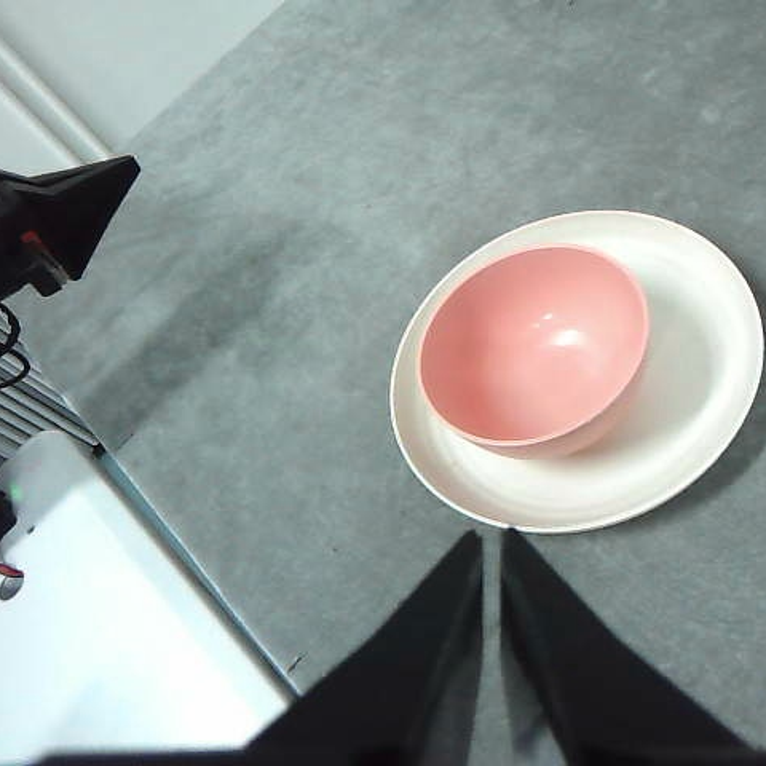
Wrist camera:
Teleop here, how wide is the white plate so I can set the jaws (cm)? Answer: About 20.0 centimeters
From the white plate @ column 704, row 355, how far is the bowl @ column 533, row 347 (cm)? Answer: About 9.3 centimeters
depth from camera for the white plate
Report lengths in cm. Answer: About 37.5 centimeters
